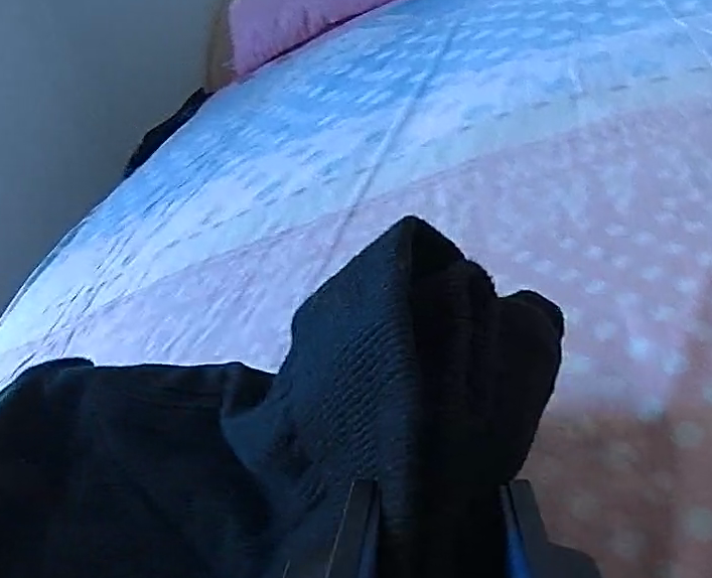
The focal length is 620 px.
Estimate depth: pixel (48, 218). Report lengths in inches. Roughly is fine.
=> I'd estimate 74 in.
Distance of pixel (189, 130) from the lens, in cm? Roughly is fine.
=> 132 cm, roughly.
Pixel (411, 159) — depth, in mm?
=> 509 mm from the camera.
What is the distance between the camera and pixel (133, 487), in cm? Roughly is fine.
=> I'd say 22 cm.
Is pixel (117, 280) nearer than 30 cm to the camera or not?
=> no
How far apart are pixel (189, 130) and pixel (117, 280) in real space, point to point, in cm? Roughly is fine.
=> Best guess: 74 cm.
